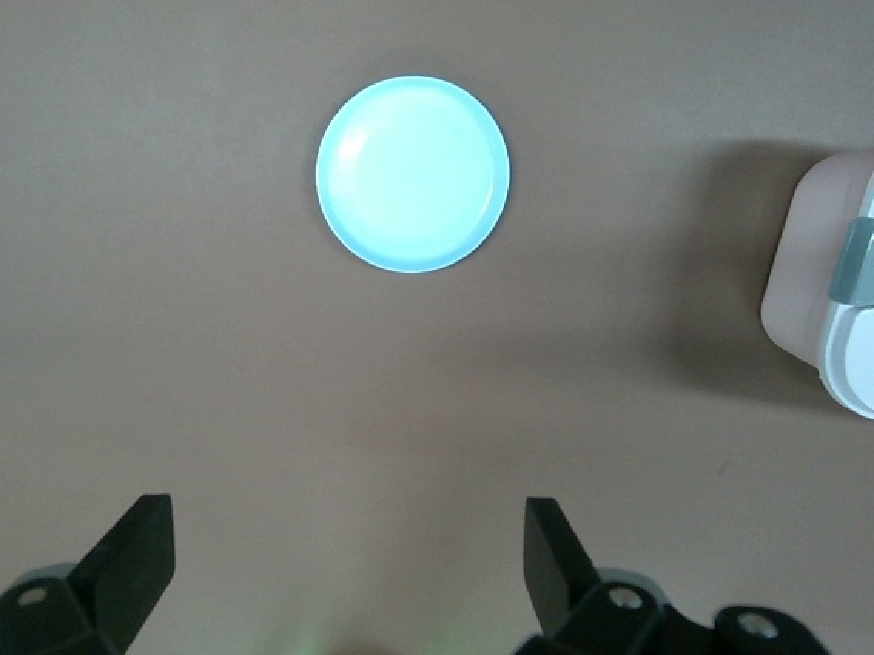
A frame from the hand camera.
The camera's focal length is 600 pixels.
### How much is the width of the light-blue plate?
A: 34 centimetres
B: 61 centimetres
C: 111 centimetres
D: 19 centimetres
D

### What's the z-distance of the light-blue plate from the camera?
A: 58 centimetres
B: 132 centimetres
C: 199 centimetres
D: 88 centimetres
A

